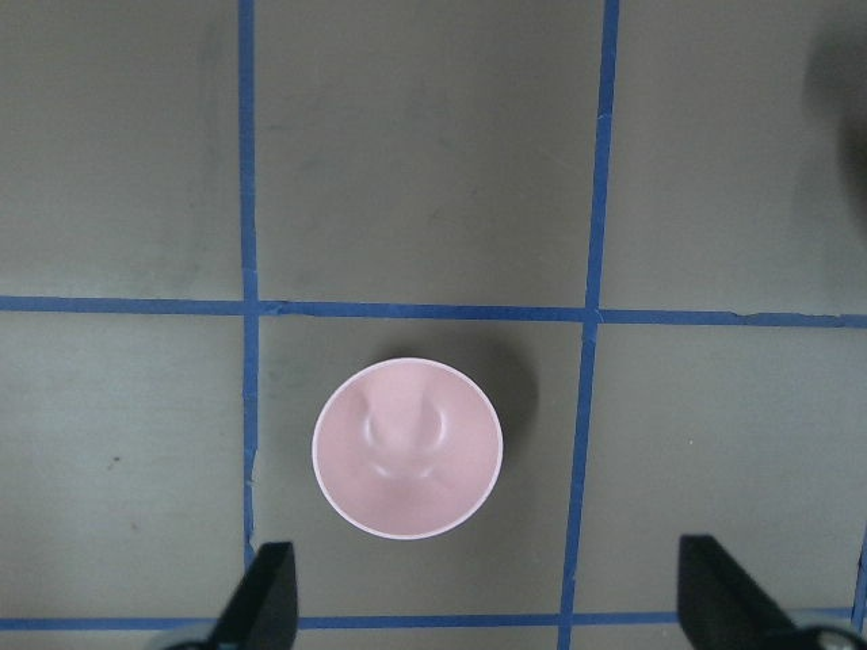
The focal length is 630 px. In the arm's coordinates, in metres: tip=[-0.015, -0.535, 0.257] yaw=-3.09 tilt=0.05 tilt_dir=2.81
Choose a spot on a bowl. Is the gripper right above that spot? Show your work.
Bowl: at (407, 448)
Spot straight below the gripper: (438, 370)
Gap right in the image ~ -0.022 m
Gap up in the image ~ -0.061 m
Image right, in the arm's axes = (cos(yaw), sin(yaw)) = (cos(-3.09), sin(-3.09)) = (-0.999, -0.052)
Image up, in the arm's axes = (-sin(yaw), cos(yaw)) = (0.052, -0.999)
Move = gap right * image right + gap up * image up = -0.022 * (-0.999, -0.052) + (-0.061) * (0.052, -0.999) = (0.019, 0.062) m
New position = tip + move = (-0.015, -0.535) + (0.019, 0.062) = (0.004, -0.473) m
Distance to move = sqrt(0.019**2 + 0.062**2) = 0.065 m
Lined up (within 0.02 m)? 0.065 >= 0.02, so no
